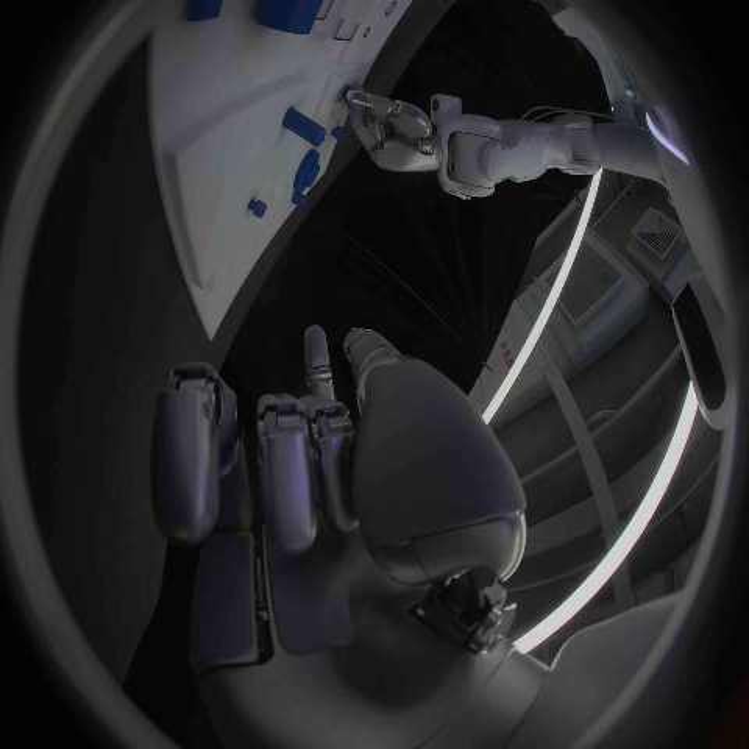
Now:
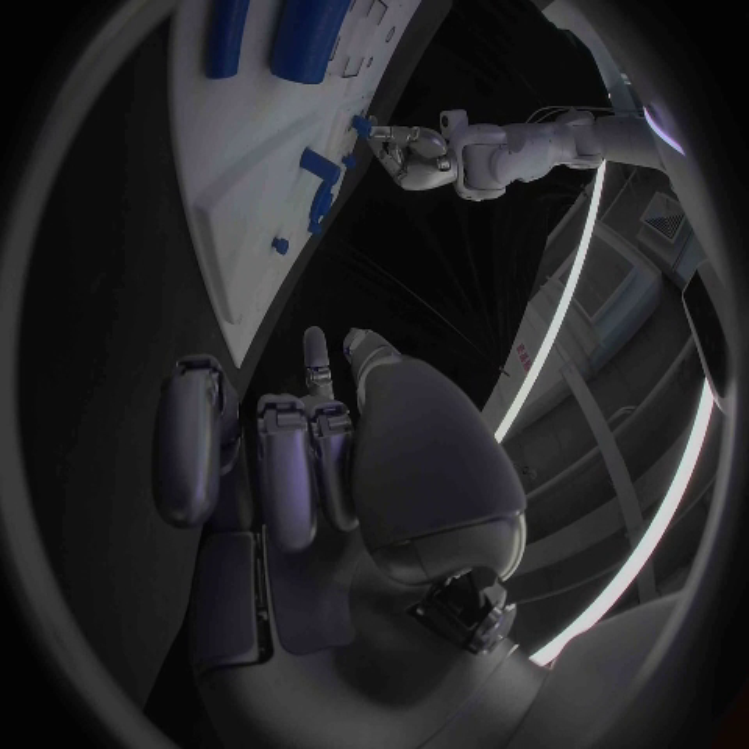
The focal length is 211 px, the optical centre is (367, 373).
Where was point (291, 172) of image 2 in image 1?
[272, 129]
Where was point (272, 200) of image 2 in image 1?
[250, 157]
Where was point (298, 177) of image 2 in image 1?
[281, 136]
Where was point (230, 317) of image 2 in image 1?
[199, 281]
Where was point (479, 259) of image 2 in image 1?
[468, 251]
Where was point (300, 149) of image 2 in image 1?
[284, 106]
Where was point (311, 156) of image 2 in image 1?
[296, 117]
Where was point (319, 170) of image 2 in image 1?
[303, 133]
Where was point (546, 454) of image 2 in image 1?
[524, 451]
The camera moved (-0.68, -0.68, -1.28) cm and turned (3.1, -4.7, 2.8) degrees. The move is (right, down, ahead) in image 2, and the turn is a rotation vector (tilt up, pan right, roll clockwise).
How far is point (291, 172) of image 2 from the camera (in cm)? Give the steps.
Same point in image 1: (272, 129)
Lens distortion: too large to triangulate
Depth by eye ≈ 13.7 cm
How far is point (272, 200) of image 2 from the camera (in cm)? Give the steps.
Same point in image 1: (250, 157)
Lens distortion: too large to triangulate
Depth by eye ≈ 13.4 cm
